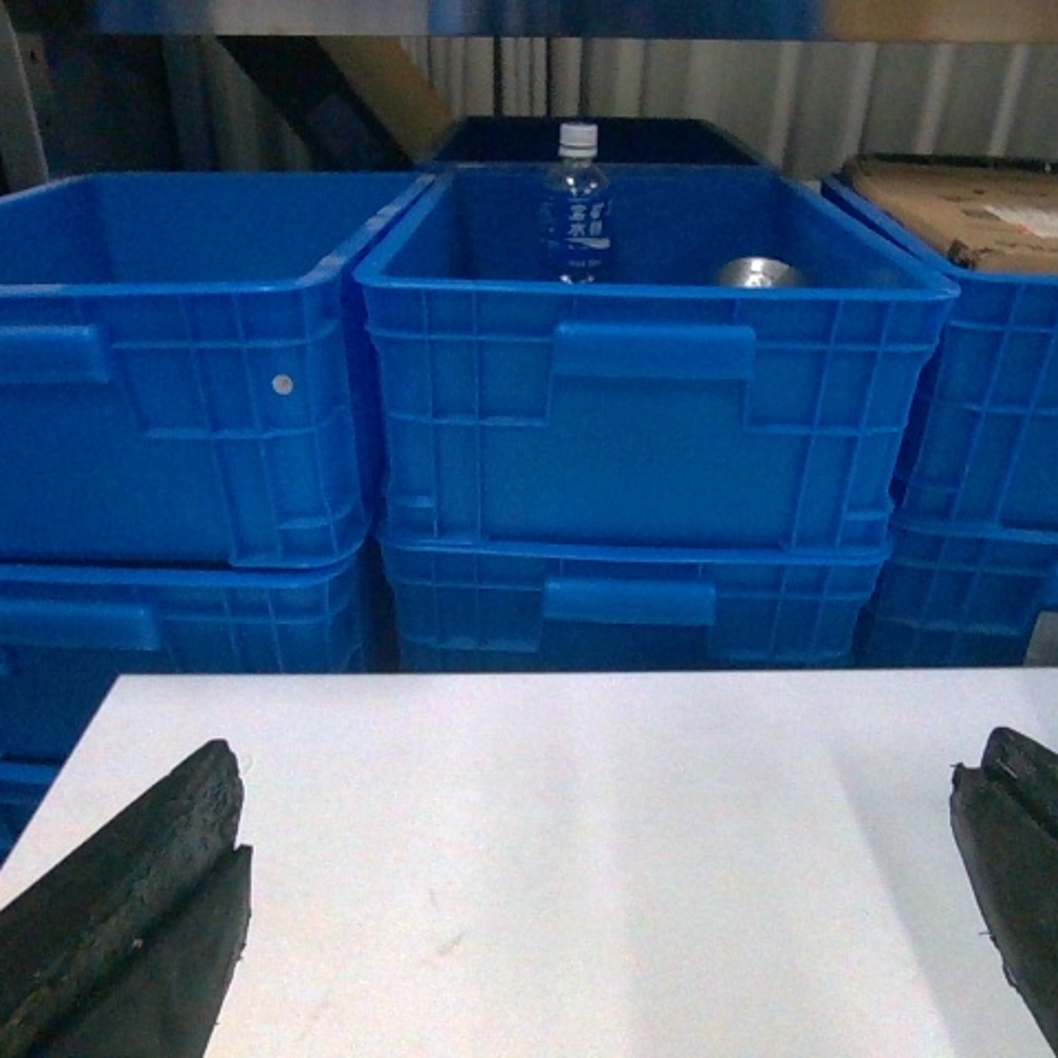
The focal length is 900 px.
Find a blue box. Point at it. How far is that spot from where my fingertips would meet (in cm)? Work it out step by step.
Where the fingertips would meet: at (611, 753), depth ≈ 10.0 cm
Blue box: at (662, 408), depth ≈ 48.7 cm
Ahead = object depth - fingertip depth = 48.7 - 10.0 = 38.7 cm
Right of the fingertips ≈ 6.1 cm
Down from the fingertips ≈ -10.1 cm
Straight-line distance = sqrt(ahead^2 + right^2 + down^2) = sqrt(38.7^2 + 6.1^2 + (-10.1)^2) = 40.5 cm
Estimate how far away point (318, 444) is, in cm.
47.0
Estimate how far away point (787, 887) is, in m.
0.39
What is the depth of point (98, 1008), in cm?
7.3
